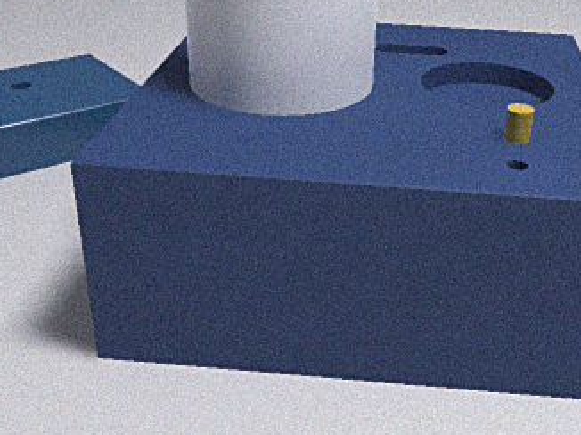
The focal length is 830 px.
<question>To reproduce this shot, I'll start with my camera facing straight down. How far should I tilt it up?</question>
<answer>about 61 deg</answer>
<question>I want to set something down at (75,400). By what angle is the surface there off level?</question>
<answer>about 0 deg</answer>
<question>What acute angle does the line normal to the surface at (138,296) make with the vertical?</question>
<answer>about 90 deg</answer>
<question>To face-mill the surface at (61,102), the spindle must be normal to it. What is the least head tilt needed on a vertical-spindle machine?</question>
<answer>about 0 deg</answer>
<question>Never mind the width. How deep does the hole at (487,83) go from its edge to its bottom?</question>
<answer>about 0.3 inches</answer>
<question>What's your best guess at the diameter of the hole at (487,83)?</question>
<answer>about 1.6 inches</answer>
